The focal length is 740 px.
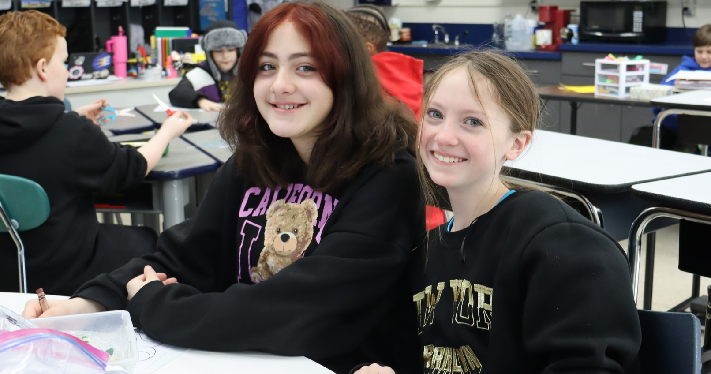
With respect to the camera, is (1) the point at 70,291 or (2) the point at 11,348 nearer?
(2) the point at 11,348

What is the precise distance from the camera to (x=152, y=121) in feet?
10.5

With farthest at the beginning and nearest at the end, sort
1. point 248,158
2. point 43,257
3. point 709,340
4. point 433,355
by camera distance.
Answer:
point 43,257
point 709,340
point 248,158
point 433,355

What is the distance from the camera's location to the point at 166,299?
1114 millimetres

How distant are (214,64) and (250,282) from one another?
108 inches

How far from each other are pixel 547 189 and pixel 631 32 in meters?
3.84

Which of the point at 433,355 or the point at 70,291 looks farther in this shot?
the point at 70,291

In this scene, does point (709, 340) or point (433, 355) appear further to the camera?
point (709, 340)

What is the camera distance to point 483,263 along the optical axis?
1.00m

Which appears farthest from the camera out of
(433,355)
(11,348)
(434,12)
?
(434,12)

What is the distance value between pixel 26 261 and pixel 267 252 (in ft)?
3.57

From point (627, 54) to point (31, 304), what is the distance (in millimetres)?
4787

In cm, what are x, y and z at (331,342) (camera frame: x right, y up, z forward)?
(-4, -24, 113)

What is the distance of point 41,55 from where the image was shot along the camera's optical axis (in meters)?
2.14

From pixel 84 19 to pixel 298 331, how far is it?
5140 mm

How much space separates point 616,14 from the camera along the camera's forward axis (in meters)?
5.12

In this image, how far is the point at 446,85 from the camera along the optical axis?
41.8 inches

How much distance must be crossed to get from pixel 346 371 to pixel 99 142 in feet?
4.04

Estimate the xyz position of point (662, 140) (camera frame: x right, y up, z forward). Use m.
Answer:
(1.66, 0.25, 3.97)

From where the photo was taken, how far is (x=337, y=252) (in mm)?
1150

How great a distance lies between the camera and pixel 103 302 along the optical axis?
1225 millimetres

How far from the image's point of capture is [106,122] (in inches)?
124

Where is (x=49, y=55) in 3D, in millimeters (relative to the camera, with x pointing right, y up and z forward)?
(-882, 378, 2166)
